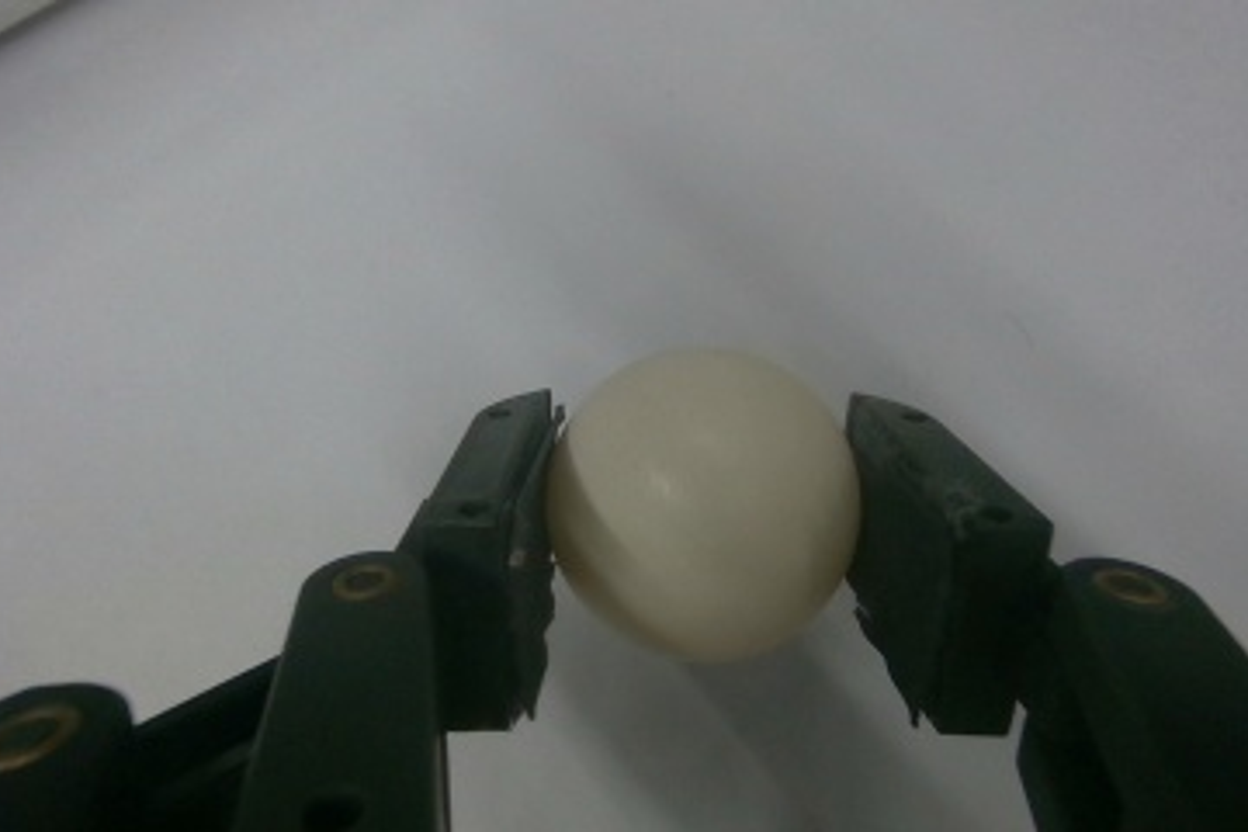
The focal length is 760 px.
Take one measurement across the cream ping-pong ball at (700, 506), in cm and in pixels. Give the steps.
Real size ≈ 3.5 cm
Endpoints: (549, 506), (858, 506)
Size in pixels = 858 − 549 = 309 px
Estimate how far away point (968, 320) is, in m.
0.150
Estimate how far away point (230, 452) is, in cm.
14.5
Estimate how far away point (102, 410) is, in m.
0.149
